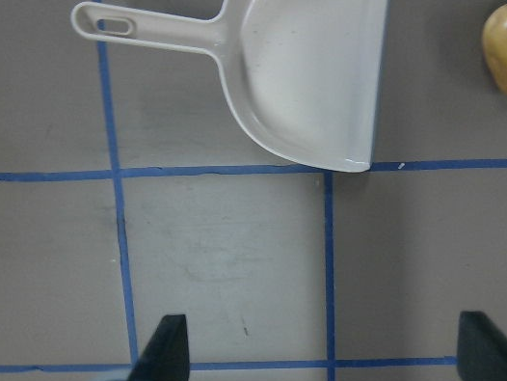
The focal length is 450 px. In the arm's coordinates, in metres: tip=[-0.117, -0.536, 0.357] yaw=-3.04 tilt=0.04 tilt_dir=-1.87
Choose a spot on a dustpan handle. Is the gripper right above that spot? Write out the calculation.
Dustpan handle: pixel (138, 27)
Spot straight below the gripper: (302, 188)
Error right in the picture ≈ -0.148 m
Error up in the picture ≈ 0.158 m
Picture right, in the arm's axes = (cos(yaw), sin(yaw)) = (cos(-3.04), sin(-3.04)) = (-0.995, -0.101)
Picture up, in the arm's axes = (-sin(yaw), cos(yaw)) = (0.101, -0.995)
Move = error right * picture right + error up * picture up = -0.148 * (-0.995, -0.101) + 0.158 * (0.101, -0.995) = (0.163, -0.142) m
Target = tip + move = (-0.117, -0.536) + (0.163, -0.142) = (0.046, -0.678) m
Distance to move = sqrt(0.163^2 + (-0.142)^2) = 0.216 m
Lined up (within 0.02 m)? 0.216 >= 0.02, so no
